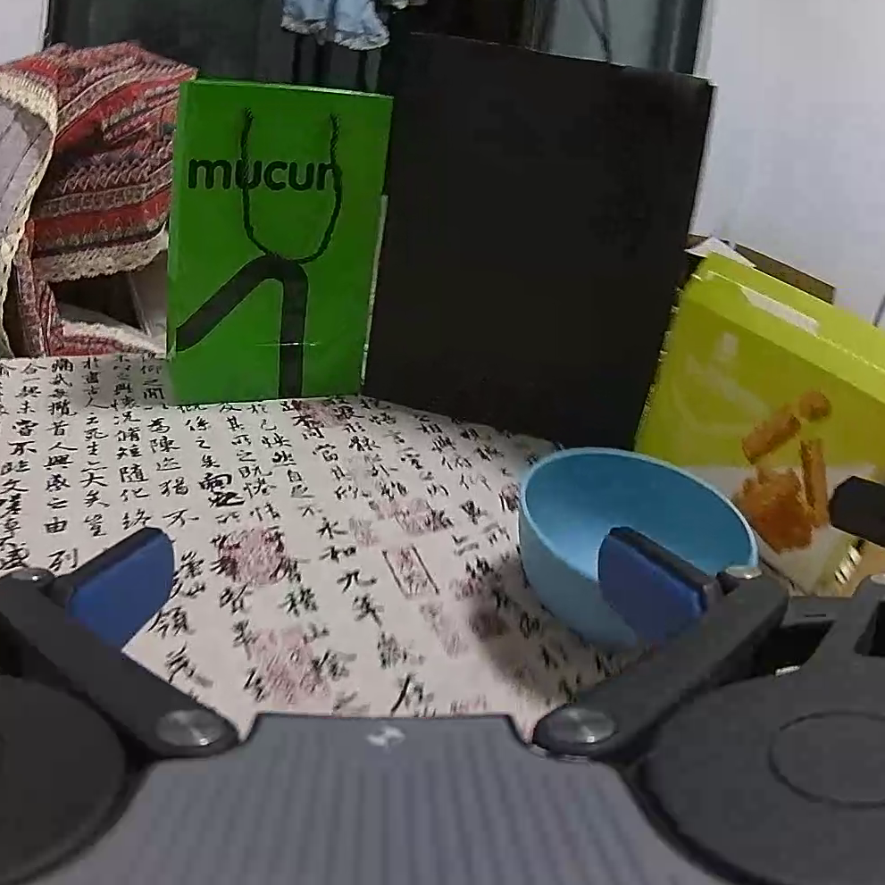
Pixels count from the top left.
Which vertical edge of the frame is not the closest one to the yellow-green snack box located at (779, 383), right or left?
Answer: Left.
Sliding the yellow-green snack box located at (779, 383) straight sideways out of the frame, which way is the longer trip, left or right?
Answer: Left.
